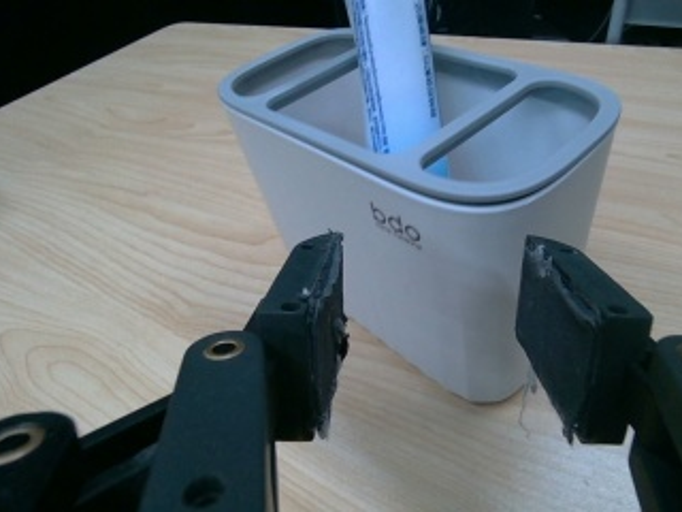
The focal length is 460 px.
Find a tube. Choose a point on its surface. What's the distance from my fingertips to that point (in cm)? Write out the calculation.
Where the fingertips would meet: at (429, 291), depth ≈ 11.2 cm
Tube: at (397, 73), depth ≈ 16.1 cm
Forward = object depth - fingertip depth = 16.1 - 11.2 = 4.9 cm
Right of the fingertips ≈ -0.7 cm
Down from the fingertips ≈ -7.2 cm
Straight-line distance = √(forward² + right² + down²) = √(4.9² + (-0.7)² + (-7.2)²) = 8.7 cm
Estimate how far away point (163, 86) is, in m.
0.505
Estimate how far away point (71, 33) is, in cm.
93.5
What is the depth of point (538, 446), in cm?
18.2
